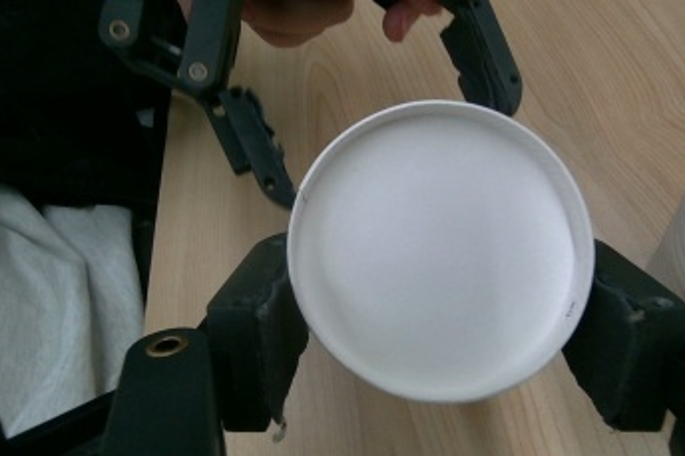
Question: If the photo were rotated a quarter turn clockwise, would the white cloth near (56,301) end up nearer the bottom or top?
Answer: top

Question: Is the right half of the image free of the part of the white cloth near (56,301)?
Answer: yes

